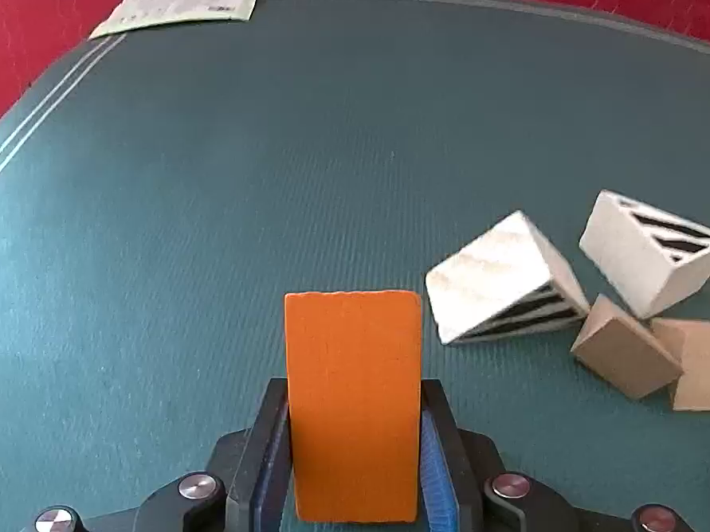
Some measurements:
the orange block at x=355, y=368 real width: 29 millimetres.
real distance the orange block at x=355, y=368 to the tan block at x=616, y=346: 84 millimetres.
